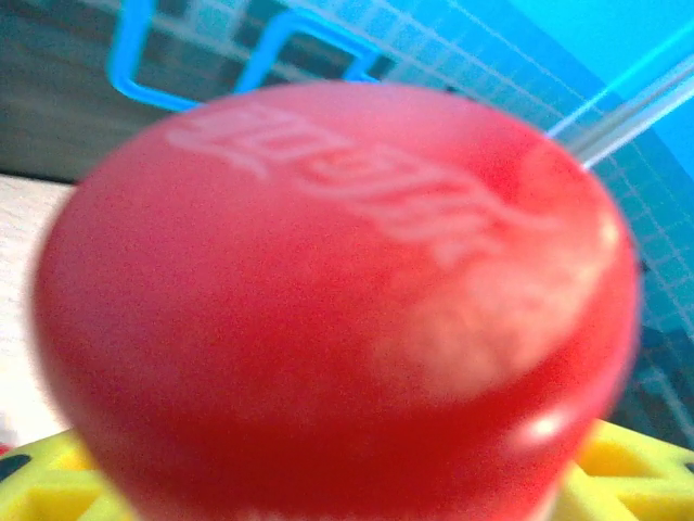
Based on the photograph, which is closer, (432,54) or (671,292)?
(432,54)

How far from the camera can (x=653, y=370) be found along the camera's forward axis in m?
0.613

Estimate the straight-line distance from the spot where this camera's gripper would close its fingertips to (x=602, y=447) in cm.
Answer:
4.8

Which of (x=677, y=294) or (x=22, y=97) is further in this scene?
(x=677, y=294)

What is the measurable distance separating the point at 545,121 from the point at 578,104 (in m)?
0.048

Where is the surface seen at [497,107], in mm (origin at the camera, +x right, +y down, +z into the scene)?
(207, -209, 578)

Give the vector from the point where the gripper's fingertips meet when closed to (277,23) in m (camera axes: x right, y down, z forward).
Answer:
(-0.067, -0.255, 0.299)

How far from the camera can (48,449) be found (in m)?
0.064

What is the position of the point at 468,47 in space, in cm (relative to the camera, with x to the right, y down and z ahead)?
(13.9, -24.1, 47.6)

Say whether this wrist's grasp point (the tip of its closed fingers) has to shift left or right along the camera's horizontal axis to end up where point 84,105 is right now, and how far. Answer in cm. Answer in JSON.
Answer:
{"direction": "left", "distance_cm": 25.8}

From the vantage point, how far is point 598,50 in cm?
52.9

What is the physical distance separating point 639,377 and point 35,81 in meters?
0.831

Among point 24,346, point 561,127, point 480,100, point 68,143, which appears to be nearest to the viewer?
point 24,346

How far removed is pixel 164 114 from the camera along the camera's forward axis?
44.3cm

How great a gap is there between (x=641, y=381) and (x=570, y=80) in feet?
1.473

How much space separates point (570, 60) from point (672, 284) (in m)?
0.351

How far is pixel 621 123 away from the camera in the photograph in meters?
0.643

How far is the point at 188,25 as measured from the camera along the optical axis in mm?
371

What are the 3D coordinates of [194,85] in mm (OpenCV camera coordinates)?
(-154, -176, 423)

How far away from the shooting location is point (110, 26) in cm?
35.3

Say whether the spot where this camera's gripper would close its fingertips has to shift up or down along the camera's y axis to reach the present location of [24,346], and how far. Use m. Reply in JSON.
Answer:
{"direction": "down", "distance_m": 0.045}

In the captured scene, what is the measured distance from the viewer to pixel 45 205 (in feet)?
1.491

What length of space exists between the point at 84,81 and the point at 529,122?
567 millimetres

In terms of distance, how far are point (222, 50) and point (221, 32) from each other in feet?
0.061

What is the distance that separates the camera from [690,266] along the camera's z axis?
588 millimetres

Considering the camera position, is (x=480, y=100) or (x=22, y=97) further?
(x=480, y=100)

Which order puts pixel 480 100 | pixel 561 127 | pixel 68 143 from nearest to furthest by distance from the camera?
pixel 68 143 < pixel 480 100 < pixel 561 127
